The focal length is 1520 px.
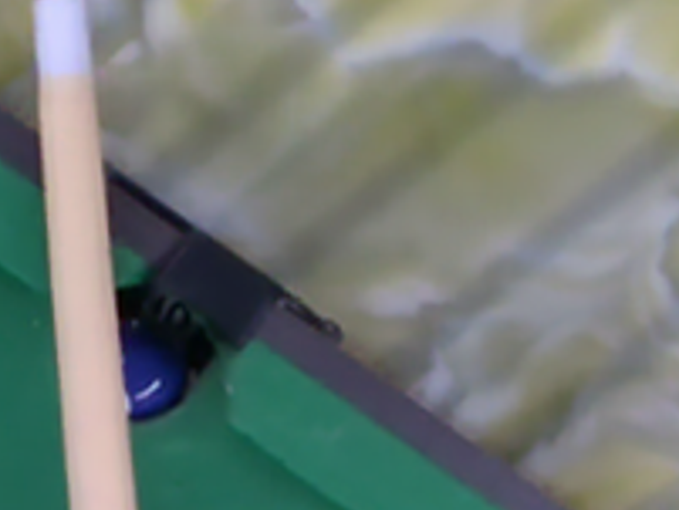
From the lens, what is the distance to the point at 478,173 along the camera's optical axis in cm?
41.8

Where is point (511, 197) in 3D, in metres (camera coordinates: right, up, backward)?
(0.045, 0.015, -0.420)

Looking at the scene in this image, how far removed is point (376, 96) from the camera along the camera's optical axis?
40.9 centimetres

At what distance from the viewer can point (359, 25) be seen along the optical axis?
0.406 metres

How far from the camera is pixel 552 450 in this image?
0.431m

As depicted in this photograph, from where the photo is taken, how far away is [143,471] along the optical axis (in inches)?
13.90

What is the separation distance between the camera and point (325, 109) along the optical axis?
0.407m

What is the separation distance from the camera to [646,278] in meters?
0.431

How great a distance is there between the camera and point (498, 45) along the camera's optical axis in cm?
41.5

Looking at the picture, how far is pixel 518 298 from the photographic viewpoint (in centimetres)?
42.4

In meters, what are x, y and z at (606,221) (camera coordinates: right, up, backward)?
(0.071, 0.008, -0.427)

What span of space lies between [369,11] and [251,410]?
12.1cm

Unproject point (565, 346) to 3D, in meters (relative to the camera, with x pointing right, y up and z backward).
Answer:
(0.061, -0.025, -0.428)

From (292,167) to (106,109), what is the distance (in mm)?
51
